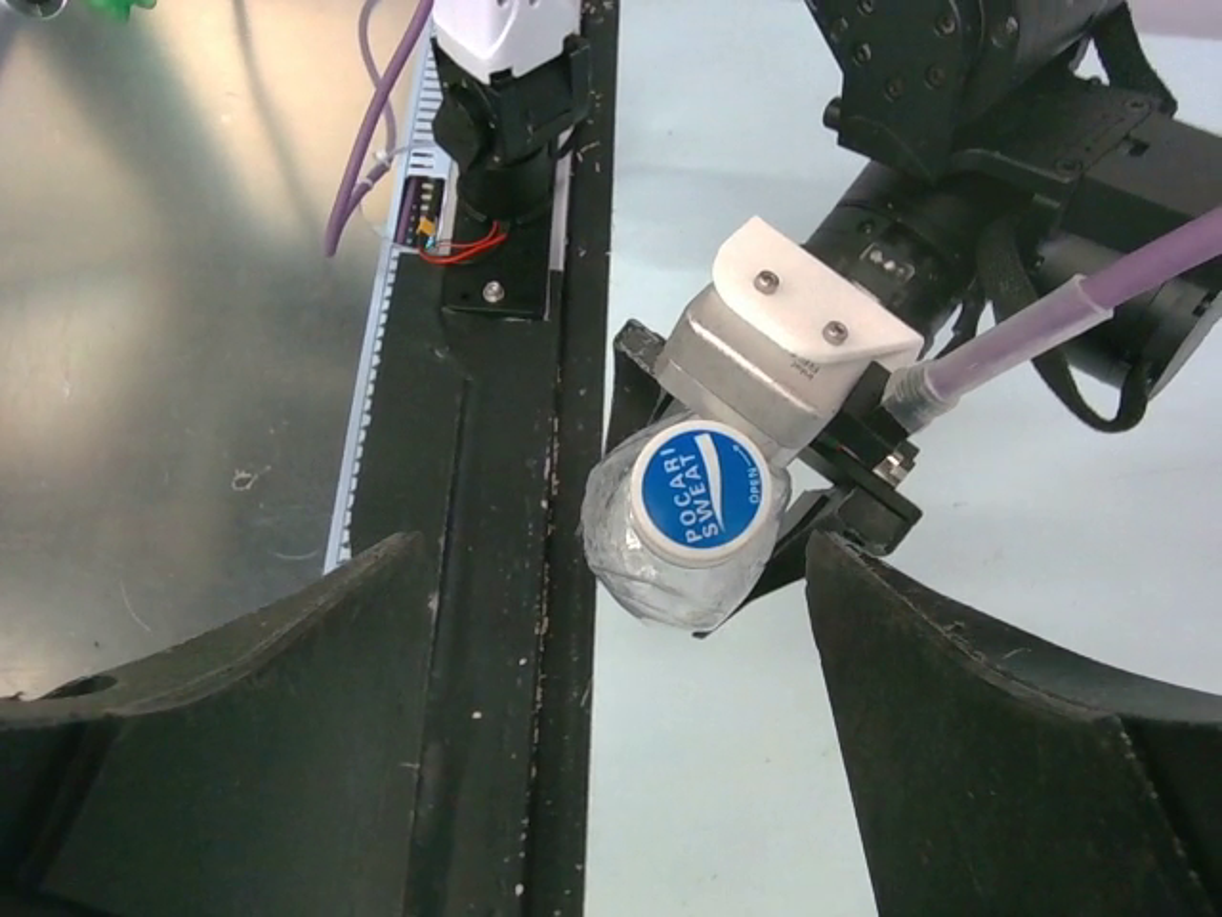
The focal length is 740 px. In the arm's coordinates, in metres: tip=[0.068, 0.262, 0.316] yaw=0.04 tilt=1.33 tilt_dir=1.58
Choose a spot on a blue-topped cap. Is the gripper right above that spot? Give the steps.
Blue-topped cap: pixel (701, 482)
Spot straight below the gripper: (565, 705)
Gap right in the image: about 0.019 m
Gap up in the image: about 0.011 m
Image right, in the arm's axes = (cos(yaw), sin(yaw)) = (cos(0.04), sin(0.04)) = (0.999, 0.040)
Image up, in the arm's axes = (-sin(yaw), cos(yaw)) = (-0.040, 0.999)
Move = gap right * image right + gap up * image up = 0.019 * (0.999, 0.040) + 0.011 * (-0.040, 0.999) = (0.019, 0.012) m
Goal = tip + move = (0.068, 0.262) + (0.019, 0.012) = (0.087, 0.274) m
Distance to move = sqrt(0.019^2 + 0.012^2) = 0.022 m
Lined up (within 0.02 m)? 0.022 >= 0.02, so no
